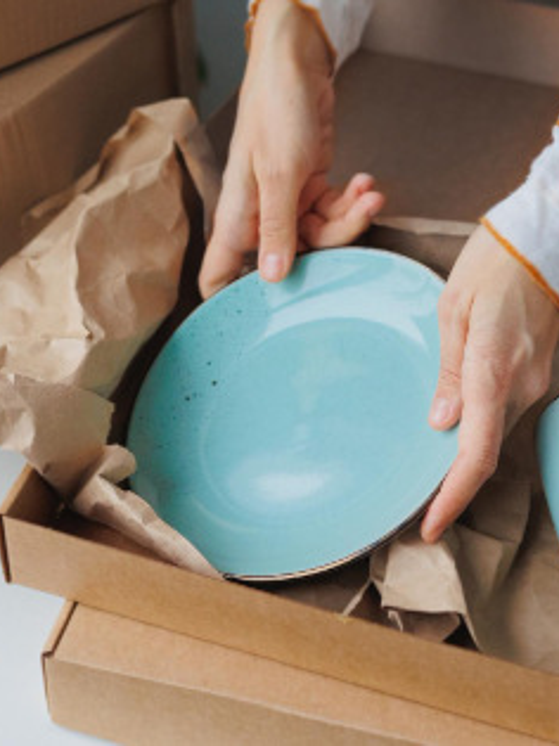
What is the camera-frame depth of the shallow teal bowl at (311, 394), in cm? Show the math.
Edge pixels: (317, 250), (315, 575)
Physical span parallel to the image plane ≈ 18.2 cm
Span in pixels = √((317 − 315)² + (575 − 250)²) = 325 px
Focal length ≈ 1350 px
Depth = focal length × physical span ÷ span in pixels = 1350 × 18.2 ÷ 325 = 75.6 cm
